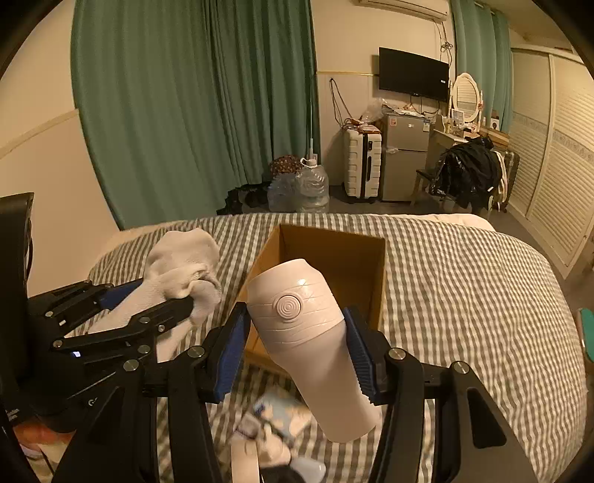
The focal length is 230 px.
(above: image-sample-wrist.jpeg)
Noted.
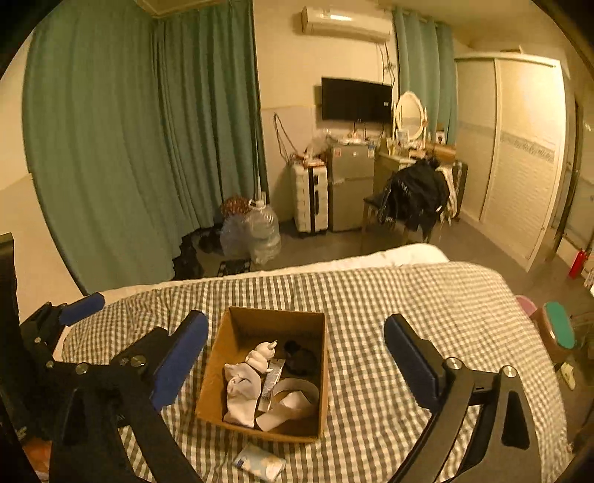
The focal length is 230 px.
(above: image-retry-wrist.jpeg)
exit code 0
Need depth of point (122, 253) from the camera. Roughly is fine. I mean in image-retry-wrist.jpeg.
Approximately 105 cm.
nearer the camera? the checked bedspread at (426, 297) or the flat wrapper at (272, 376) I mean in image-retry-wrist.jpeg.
The flat wrapper, it seems.
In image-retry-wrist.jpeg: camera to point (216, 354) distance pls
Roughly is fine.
Around 35 cm.
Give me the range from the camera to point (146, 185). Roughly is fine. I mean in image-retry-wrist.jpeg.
Around 140 cm.
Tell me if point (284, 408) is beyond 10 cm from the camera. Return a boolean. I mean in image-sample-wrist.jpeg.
True
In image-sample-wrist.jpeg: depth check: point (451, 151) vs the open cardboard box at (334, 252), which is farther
Farther: point (451, 151)
